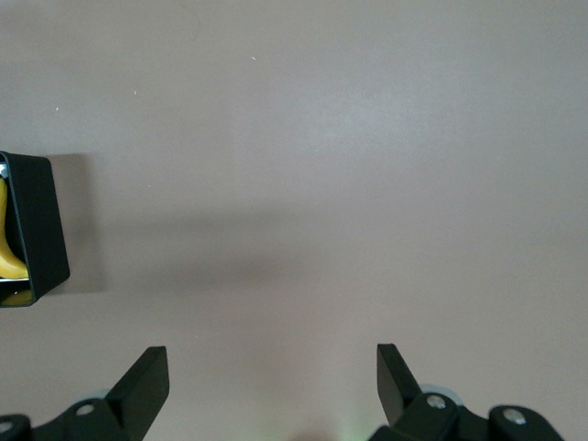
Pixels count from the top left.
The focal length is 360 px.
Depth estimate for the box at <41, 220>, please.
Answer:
I'd say 57.4 centimeters.
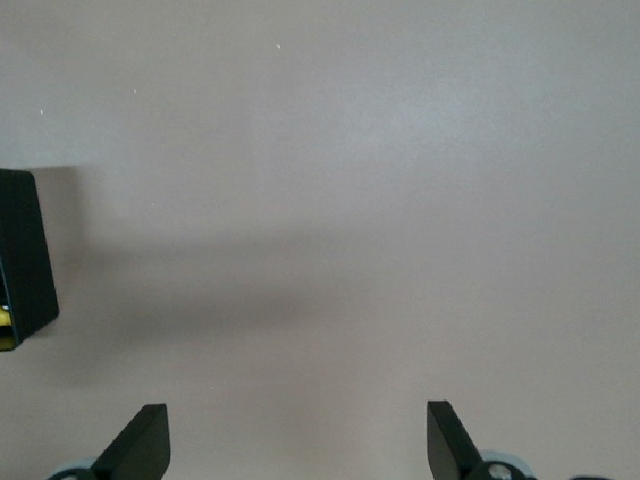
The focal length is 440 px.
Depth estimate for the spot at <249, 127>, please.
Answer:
I'd say 60.9 centimeters.
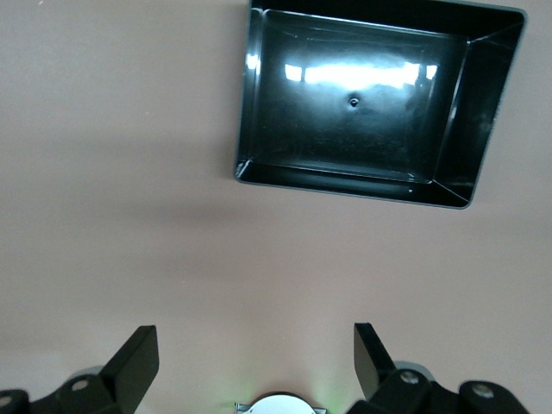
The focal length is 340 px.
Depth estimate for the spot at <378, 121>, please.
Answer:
I'd say 51.2 centimeters.
